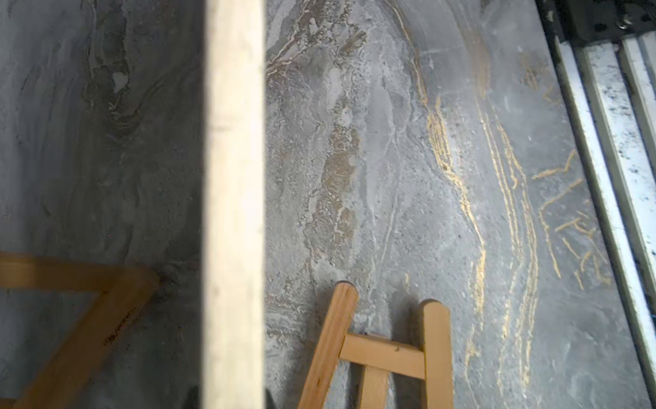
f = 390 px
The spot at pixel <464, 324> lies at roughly 14.1 in from the camera.
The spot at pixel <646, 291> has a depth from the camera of 14.8 in.
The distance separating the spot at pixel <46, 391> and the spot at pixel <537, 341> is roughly 15.7 in.
